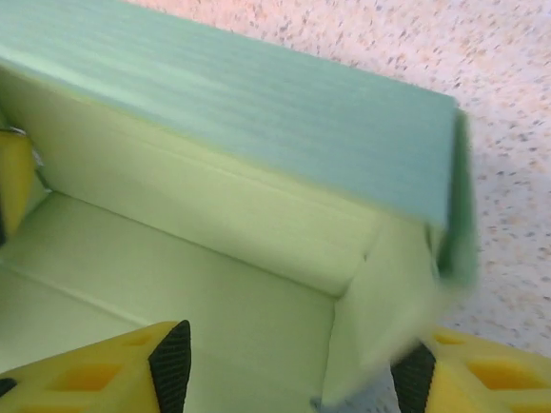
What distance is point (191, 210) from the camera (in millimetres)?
142

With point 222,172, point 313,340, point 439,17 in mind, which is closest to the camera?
point 222,172

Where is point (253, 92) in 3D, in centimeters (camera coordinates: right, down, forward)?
(-0.4, -2.0, 6.6)

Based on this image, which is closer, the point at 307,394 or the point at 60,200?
the point at 307,394

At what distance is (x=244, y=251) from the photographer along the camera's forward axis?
0.495 feet

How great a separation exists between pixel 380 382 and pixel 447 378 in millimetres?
93

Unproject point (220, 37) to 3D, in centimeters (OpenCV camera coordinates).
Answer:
(-1.1, -3.4, 7.5)

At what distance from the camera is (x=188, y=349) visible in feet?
0.312

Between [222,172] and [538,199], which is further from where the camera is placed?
[538,199]

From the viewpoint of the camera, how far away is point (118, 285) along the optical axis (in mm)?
151

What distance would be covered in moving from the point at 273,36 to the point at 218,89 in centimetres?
19.1

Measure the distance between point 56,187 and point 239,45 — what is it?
134 millimetres

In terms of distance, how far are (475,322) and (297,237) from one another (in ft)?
0.283

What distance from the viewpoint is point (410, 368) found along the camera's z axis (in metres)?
0.080

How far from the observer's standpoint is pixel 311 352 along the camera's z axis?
0.462ft

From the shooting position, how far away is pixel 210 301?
0.149 m

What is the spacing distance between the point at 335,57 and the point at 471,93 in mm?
80

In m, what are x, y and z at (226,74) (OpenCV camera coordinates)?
(-0.009, -0.024, 0.069)

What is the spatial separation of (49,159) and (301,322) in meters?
0.121

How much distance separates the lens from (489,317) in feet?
0.495

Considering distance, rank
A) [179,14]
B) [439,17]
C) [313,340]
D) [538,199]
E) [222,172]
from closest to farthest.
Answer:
1. [222,172]
2. [313,340]
3. [538,199]
4. [439,17]
5. [179,14]

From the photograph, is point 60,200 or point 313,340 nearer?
point 313,340

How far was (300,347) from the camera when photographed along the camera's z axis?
142 mm
